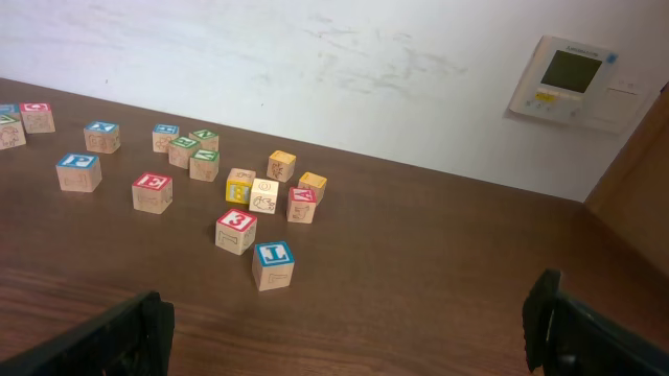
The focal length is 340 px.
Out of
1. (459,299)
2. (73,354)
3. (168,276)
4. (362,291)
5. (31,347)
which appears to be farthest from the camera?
(459,299)

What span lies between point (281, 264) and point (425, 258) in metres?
0.191

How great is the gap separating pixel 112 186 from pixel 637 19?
30.14 inches

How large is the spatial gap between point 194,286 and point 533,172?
62.4cm

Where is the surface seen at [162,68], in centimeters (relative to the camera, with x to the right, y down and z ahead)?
(-28.2, -19.9, 56.2)

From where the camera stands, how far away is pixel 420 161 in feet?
2.094

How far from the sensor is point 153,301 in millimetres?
86

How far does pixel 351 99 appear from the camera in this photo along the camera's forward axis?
0.583 m

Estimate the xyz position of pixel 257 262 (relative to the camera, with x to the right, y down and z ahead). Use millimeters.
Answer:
(-66, 68, 304)

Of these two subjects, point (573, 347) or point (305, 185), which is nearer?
point (573, 347)

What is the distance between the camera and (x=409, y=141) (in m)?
0.619

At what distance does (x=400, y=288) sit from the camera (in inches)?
13.92

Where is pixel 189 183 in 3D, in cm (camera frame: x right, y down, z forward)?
(-18.0, -0.5, 42.9)

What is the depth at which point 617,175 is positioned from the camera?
2.023 feet

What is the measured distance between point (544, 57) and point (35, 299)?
68.6 centimetres

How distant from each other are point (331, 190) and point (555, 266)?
0.322m

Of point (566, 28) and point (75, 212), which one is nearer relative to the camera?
point (75, 212)

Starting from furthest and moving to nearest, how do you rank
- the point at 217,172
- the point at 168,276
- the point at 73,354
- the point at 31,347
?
the point at 217,172, the point at 168,276, the point at 31,347, the point at 73,354

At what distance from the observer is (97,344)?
6.7 centimetres

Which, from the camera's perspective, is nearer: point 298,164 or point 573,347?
point 573,347

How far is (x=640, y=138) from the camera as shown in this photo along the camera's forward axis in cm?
58.7

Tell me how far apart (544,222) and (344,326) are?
0.438m

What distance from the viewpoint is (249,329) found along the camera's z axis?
273 mm
